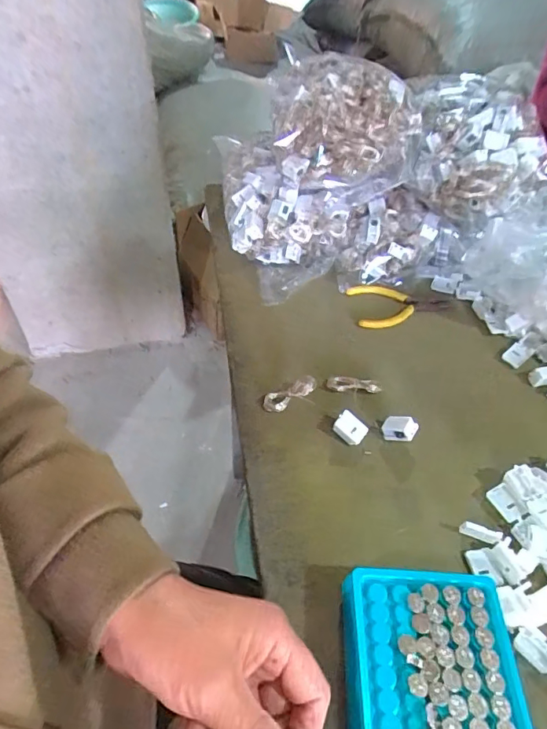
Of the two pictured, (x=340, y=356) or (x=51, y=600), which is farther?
(x=340, y=356)

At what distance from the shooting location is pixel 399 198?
0.530 metres

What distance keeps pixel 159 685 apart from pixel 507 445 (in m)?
0.344

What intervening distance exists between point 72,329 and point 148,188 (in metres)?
0.432

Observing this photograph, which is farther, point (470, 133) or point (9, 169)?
point (9, 169)

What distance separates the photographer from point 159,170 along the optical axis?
3.366ft

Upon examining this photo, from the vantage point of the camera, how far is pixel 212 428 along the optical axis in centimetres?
122.1

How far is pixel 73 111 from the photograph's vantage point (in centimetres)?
86.0

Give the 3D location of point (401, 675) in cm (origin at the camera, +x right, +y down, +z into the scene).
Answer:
(7.4, 18.2, 27.5)

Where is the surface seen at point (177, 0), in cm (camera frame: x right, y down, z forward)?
(-34.7, -131.1, 169.8)

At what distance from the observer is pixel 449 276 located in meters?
0.549

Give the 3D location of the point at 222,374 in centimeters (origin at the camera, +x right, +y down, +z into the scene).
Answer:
(-14.5, 2.8, 134.8)

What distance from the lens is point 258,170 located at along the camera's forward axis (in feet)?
1.742

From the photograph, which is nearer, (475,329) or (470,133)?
(470,133)

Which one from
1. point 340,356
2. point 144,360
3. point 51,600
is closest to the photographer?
point 51,600

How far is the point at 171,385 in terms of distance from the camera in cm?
130.2

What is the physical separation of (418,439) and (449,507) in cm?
6.3

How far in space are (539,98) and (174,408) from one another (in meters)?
1.055

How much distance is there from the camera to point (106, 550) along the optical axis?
0.823 feet

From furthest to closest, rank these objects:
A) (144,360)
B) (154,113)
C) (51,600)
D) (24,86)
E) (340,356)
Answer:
(144,360) → (154,113) → (24,86) → (340,356) → (51,600)

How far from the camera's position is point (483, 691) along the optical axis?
0.269 metres

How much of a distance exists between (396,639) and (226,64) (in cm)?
186.7

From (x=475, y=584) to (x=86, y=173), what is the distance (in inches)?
39.34
